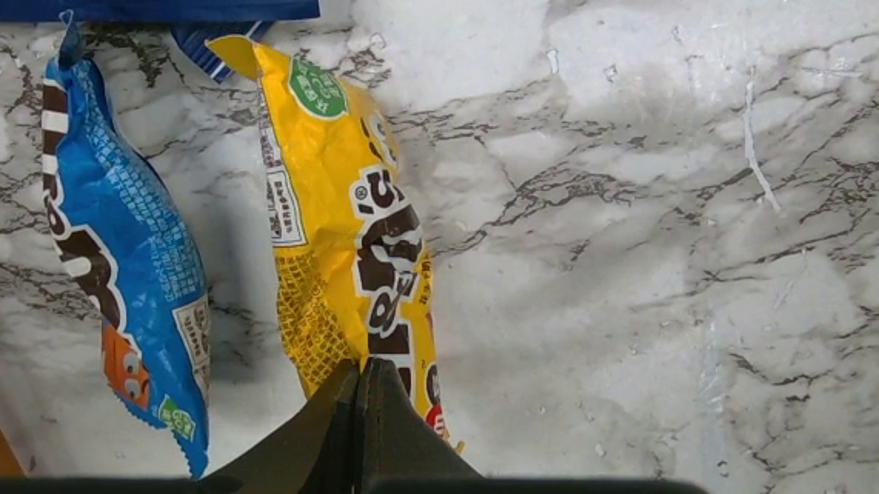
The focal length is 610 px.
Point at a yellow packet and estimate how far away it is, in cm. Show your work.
Position in the image: (356, 251)
Edge pixels: (272, 254), (417, 218)
Apparent size = sqrt((417 - 272)^2 + (254 - 218)^2) = 149 px
Real size: about 3.7 cm
Depth = focal length * real size / apparent size = 610 * 3.7 / 149 = 15.1 cm
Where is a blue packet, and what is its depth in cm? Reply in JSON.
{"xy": [125, 274], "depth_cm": 15.9}
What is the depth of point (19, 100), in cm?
19.2
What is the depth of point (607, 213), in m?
0.183
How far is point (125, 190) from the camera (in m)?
0.153
